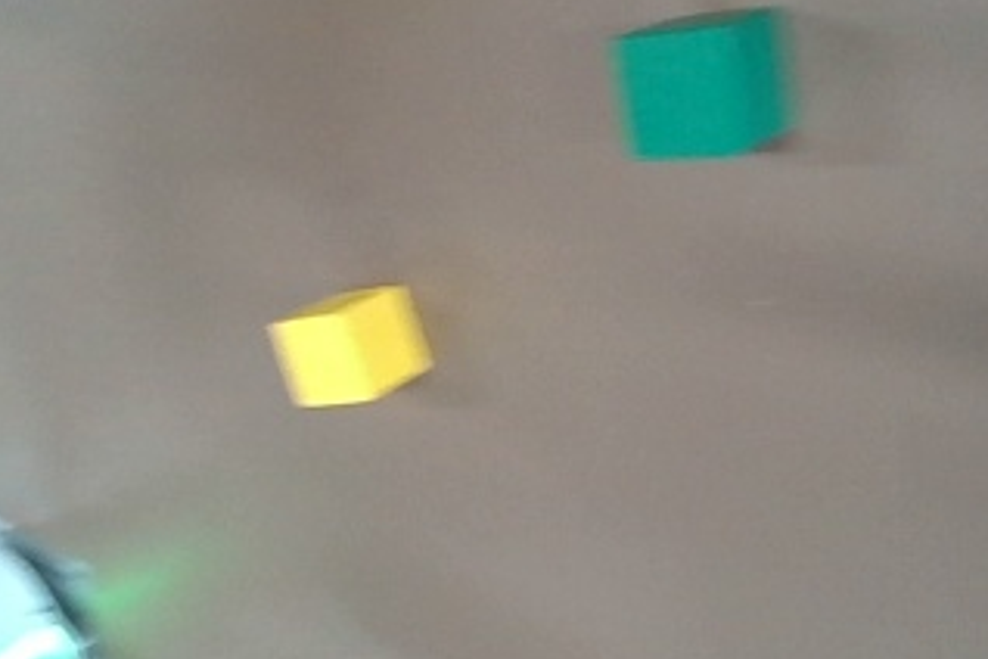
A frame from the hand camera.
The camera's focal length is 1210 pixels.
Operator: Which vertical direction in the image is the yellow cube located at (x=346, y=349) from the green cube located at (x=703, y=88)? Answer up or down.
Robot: down
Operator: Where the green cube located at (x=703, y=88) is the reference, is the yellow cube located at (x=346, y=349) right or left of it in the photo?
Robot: left
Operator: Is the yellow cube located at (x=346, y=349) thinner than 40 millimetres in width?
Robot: No.
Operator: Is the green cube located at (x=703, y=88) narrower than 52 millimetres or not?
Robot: No.
